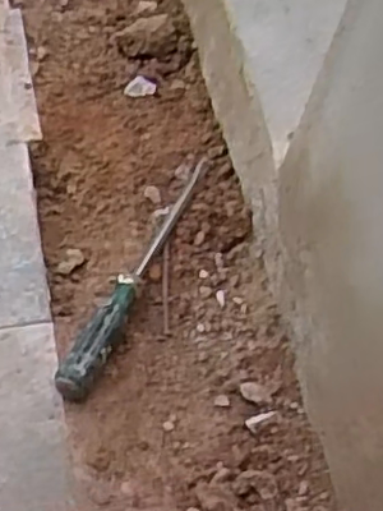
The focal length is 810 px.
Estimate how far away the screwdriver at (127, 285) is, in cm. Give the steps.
Edge pixels: (203, 158), (62, 396)
Actual size across the line of sight ≈ 18.3 cm
Size in pixels = √((203 - 62)² + (396 - 158)²) = 277 px
Distance from the camera = focal length · actual size / size in pixels = 810 · 18.3 / 277 = 53.5 cm
